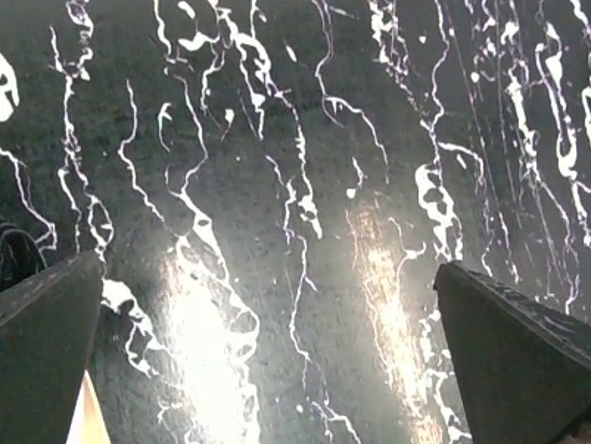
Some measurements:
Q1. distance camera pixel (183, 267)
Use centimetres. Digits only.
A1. 31.9

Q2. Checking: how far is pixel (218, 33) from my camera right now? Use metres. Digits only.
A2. 0.339

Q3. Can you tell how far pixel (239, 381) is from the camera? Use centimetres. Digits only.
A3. 32.6

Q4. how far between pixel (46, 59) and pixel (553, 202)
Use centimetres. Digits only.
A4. 35.7

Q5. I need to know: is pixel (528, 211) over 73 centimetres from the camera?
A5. no

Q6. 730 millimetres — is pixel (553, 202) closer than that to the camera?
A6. yes

